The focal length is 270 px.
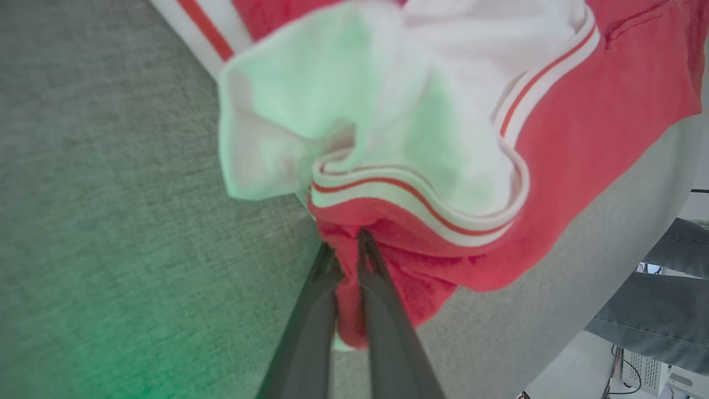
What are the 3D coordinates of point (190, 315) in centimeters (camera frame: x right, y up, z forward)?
(-5.0, -3.9, 8.2)

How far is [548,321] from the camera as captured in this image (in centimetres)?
17.0

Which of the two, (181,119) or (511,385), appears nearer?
(181,119)

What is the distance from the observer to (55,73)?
6.1 cm

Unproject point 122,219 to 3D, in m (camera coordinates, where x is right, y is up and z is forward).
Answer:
(-0.061, -0.008, 0.071)

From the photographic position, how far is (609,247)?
0.194 meters

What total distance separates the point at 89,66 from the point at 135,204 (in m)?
0.036

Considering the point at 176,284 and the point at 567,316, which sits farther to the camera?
the point at 567,316

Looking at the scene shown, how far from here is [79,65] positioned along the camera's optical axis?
6.3cm

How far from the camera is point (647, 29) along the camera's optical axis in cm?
17.3

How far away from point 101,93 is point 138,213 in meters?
0.031

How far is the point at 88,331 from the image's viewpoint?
0.232ft

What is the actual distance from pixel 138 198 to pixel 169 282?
2.7 cm

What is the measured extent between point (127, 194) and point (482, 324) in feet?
0.534

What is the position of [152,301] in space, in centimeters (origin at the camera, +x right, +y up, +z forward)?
(-5.9, -3.3, 7.8)

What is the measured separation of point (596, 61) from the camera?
14.9 cm

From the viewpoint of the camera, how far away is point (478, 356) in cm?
14.4

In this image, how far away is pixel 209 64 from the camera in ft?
0.239

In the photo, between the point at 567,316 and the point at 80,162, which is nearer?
the point at 80,162
